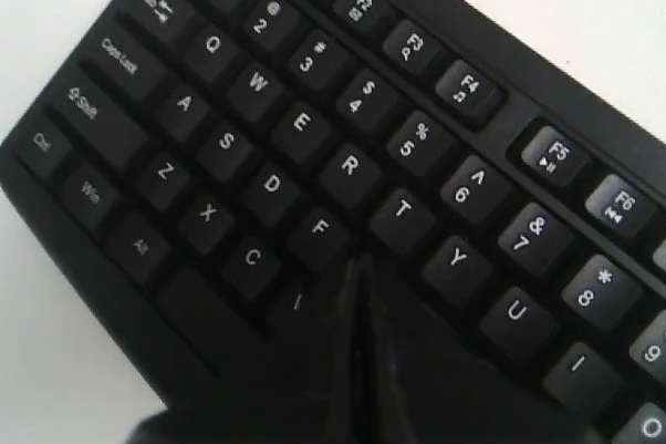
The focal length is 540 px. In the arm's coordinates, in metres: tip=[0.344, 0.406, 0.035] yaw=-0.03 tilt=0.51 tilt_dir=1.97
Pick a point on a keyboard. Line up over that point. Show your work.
Keyboard: pixel (273, 110)
Spot straight below the gripper: (379, 307)
Offset right in the image ≈ -0.033 m
Offset up in the image ≈ 0.055 m
Image right, in the arm's axes = (cos(yaw), sin(yaw)) = (cos(-0.03), sin(-0.03)) = (1.000, -0.030)
Image up, in the arm's axes = (-sin(yaw), cos(yaw)) = (0.030, 1.000)
Move = offset right × image right + offset up × image up = -0.033 × (1.000, -0.030) + 0.055 × (0.030, 1.000) = (-0.031, 0.056) m
New position = tip + move = (0.344, 0.406) + (-0.031, 0.056) = (0.313, 0.462) m
Distance to move = √((-0.031)² + 0.056²) = 0.064 m
Already lined up (within 0.02 m)? 0.064 ≥ 0.02, so no
